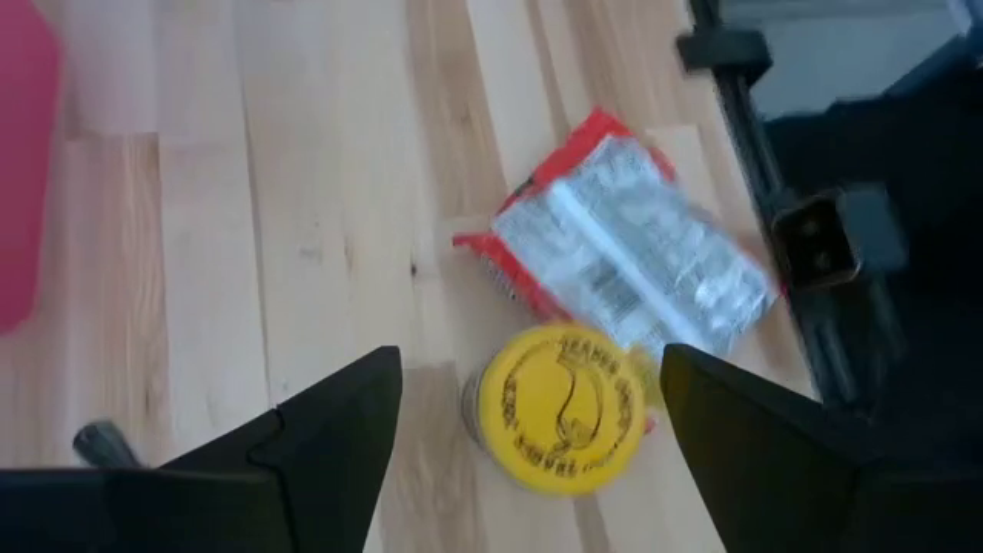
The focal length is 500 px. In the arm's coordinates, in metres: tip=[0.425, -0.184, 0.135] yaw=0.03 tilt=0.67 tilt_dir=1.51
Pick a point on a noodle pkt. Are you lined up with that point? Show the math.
Noodle pkt: at (633, 263)
Where the gripper would land if lowered vertically: (522, 384)
Error right in the image ≈ 0.062 m
Error up in the image ≈ 0.064 m
Image right, in the arm's axes = (cos(yaw), sin(yaw)) = (cos(0.03), sin(0.03)) = (1.000, 0.030)
Image up, in the arm's axes = (-sin(yaw), cos(yaw)) = (-0.030, 1.000)
Move = error right × image right + error up × image up = 0.062 × (1.000, 0.030) + 0.064 × (-0.030, 1.000) = (0.060, 0.066) m
Goal = tip + move = (0.425, -0.184) + (0.060, 0.066) = (0.485, -0.118) m
Length of the move = √(0.060² + 0.066²) = 0.089 m
Lined up (within 0.02 m)? 0.089 ≥ 0.02, so no
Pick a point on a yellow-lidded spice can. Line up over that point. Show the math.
Yellow-lidded spice can: at (564, 407)
Where the gripper would land if lowered vertically: (522, 384)
Error right in the image ≈ 0.012 m
Error up in the image ≈ -0.006 m
Image right, in the arm's axes = (cos(yaw), sin(yaw)) = (cos(0.03), sin(0.03)) = (1.000, 0.030)
Image up, in the arm's axes = (-sin(yaw), cos(yaw)) = (-0.030, 1.000)
Move = error right × image right + error up × image up = 0.012 × (1.000, 0.030) + (-0.006) × (-0.030, 1.000) = (0.012, -0.006) m
Goal = tip + move = (0.425, -0.184) + (0.012, -0.006) = (0.437, -0.190) m
Length of the move = √(0.012² + (-0.006)²) = 0.013 m
Lined up before moving (within 0.02 m)? 0.013 < 0.02, so yes
